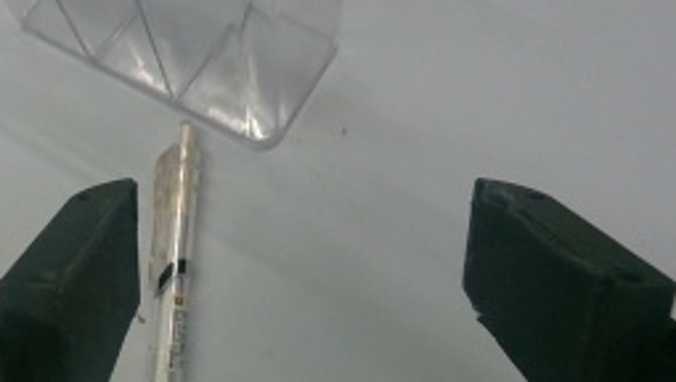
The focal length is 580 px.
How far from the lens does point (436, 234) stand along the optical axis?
207mm

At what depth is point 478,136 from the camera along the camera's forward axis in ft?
0.731

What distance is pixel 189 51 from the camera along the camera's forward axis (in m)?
0.170

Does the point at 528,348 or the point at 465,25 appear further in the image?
the point at 465,25

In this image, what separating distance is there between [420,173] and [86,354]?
0.159 m

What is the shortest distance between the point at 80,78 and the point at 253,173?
83 millimetres

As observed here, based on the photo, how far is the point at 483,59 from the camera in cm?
23.6

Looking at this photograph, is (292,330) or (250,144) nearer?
(292,330)

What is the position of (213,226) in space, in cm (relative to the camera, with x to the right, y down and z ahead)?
(-4.5, 1.3, 20.2)

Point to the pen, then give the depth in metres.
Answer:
[170,306], 0.189 metres

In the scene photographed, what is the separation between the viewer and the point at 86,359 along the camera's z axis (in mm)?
71

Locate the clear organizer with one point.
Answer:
[221, 67]

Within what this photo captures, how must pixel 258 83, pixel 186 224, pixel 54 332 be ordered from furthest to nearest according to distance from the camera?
pixel 186 224, pixel 258 83, pixel 54 332

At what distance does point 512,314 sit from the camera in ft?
0.305

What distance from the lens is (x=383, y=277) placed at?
20.0cm

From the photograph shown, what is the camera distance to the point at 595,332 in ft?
0.250

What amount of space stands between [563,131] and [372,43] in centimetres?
7.8

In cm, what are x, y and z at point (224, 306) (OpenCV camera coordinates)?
(-3.9, 3.9, 19.2)
